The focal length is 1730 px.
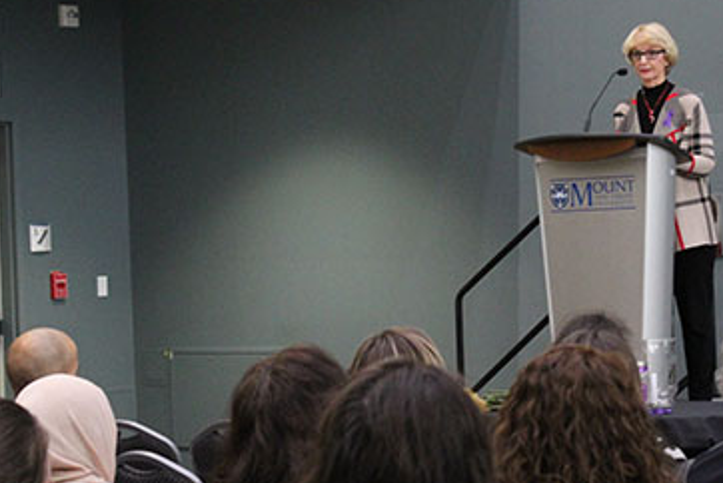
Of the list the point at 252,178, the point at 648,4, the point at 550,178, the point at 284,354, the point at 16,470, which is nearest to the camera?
the point at 16,470

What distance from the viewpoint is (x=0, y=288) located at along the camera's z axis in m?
11.5

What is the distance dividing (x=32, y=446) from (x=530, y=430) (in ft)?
3.11

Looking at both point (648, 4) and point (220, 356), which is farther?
point (220, 356)

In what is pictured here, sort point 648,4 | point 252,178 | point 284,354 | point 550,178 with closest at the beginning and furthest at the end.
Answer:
1. point 284,354
2. point 550,178
3. point 648,4
4. point 252,178

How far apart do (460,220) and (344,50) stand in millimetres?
1388

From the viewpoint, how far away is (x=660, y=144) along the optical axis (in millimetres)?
6992

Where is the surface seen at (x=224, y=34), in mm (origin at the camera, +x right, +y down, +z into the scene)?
(-900, -1365, 11538)

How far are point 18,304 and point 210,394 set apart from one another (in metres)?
1.37

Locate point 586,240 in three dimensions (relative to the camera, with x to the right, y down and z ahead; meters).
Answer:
(0.93, 0.00, 7.16)

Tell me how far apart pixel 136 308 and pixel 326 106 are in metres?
2.12

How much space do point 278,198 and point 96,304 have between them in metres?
1.53

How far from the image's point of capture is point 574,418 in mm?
3016

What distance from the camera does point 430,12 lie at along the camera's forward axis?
10.6 meters

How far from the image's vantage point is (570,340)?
411 cm

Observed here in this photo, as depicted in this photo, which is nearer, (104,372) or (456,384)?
(456,384)

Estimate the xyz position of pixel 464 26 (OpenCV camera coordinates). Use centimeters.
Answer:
(62, -129, 1041)

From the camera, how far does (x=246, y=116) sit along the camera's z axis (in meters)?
11.4

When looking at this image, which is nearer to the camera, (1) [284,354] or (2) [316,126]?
(1) [284,354]

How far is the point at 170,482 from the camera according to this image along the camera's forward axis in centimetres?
495

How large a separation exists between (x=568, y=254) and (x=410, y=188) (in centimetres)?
349

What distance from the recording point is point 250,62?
1141 centimetres

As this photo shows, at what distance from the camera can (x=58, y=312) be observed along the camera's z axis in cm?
1164
